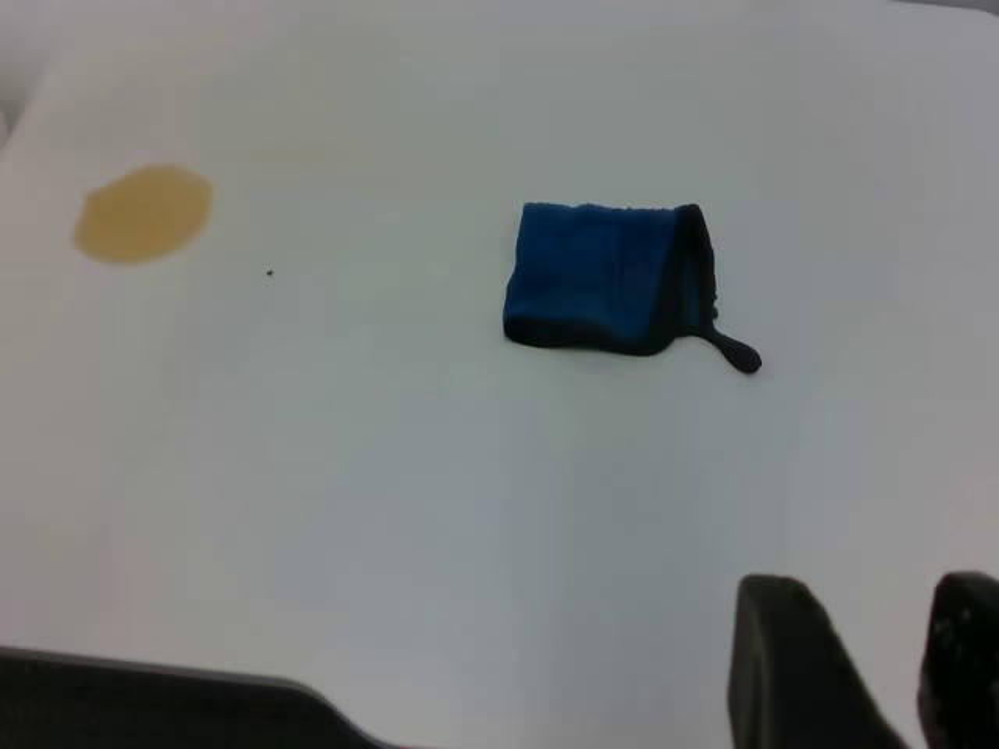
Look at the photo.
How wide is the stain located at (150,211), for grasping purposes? Looks like 0.09 metres.
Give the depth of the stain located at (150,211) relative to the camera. 0.62 metres.
